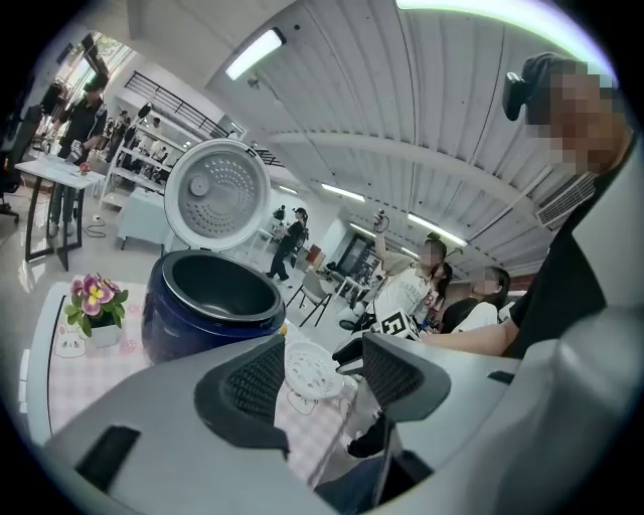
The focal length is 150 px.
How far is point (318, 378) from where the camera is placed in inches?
16.80

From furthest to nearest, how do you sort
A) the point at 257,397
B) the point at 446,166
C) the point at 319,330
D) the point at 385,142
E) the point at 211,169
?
the point at 319,330 > the point at 385,142 > the point at 446,166 > the point at 211,169 > the point at 257,397

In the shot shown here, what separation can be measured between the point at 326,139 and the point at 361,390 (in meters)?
2.848

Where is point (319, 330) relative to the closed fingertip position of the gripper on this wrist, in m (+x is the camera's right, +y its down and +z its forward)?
(0.040, 1.003, 2.075)

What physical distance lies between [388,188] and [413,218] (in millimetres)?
736

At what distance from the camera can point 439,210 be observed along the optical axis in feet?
7.358

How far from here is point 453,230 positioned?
95.49 inches

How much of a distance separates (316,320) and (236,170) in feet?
7.856

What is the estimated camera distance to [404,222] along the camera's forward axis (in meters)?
3.455

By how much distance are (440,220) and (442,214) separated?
0.766 feet

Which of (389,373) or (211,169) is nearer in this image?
(389,373)

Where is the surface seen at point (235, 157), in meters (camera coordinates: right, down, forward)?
(-0.182, -0.234, 0.289)

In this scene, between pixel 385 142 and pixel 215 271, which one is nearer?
pixel 215 271

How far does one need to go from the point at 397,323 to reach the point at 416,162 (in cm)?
209.8

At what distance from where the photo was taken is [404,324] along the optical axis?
266 mm

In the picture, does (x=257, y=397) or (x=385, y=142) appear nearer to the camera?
(x=257, y=397)

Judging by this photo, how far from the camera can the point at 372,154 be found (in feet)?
6.548

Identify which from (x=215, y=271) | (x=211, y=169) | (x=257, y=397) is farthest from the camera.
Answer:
(x=215, y=271)

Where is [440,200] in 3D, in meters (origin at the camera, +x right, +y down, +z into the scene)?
(2.003, -0.961, 2.006)

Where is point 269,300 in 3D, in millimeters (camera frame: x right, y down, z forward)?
(-106, 92, 335)

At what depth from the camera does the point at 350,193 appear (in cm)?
286.4

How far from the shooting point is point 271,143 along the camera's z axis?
284.5 centimetres

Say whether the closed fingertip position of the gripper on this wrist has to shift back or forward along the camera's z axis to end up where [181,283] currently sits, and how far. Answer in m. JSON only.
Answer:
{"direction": "forward", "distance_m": 0.134}

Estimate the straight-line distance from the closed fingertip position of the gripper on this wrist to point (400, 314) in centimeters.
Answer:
25.6

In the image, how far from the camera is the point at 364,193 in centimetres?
333.6

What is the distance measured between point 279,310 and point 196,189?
300mm

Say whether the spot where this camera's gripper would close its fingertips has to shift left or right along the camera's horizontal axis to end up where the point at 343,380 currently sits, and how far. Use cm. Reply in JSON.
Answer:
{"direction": "right", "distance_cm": 9.0}
